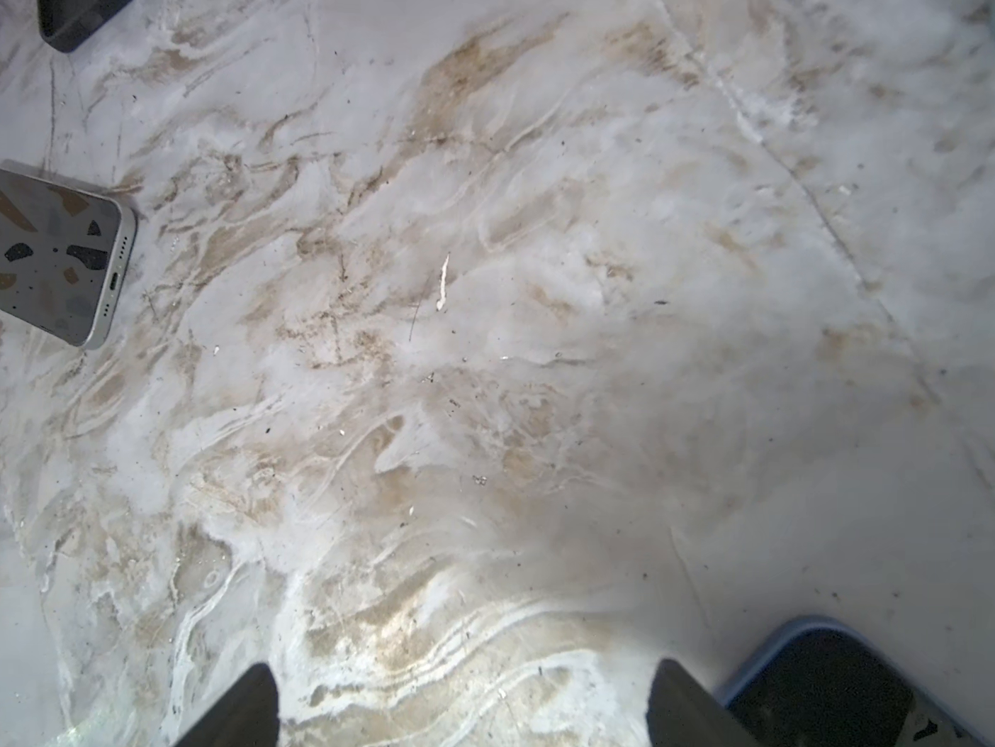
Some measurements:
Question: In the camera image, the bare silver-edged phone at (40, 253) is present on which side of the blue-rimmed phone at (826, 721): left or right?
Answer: left

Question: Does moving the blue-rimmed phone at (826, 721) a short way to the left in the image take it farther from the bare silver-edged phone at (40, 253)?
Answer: no

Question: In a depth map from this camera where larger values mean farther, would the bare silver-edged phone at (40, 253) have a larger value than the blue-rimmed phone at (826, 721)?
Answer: yes

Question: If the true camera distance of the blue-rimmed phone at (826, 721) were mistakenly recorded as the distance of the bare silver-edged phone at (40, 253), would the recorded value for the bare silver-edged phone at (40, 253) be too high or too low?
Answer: too low

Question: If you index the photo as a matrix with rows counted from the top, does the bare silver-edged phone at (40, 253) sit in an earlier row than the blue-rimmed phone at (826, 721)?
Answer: yes

